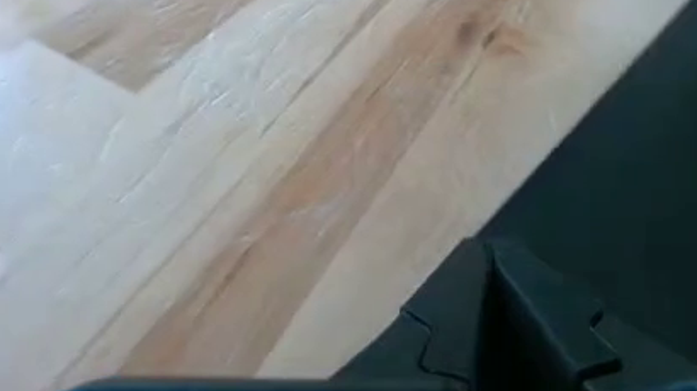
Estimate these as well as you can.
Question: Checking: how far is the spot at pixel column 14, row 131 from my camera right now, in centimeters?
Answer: approximately 16.1 cm

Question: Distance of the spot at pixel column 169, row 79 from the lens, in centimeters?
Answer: approximately 17.4 cm

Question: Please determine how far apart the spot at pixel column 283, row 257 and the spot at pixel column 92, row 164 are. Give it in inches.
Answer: approximately 2.3 in

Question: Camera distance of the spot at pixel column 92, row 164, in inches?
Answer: approximately 6.2 in

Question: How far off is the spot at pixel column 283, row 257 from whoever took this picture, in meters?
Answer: approximately 0.145 m

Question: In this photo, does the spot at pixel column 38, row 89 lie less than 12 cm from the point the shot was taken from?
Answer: no

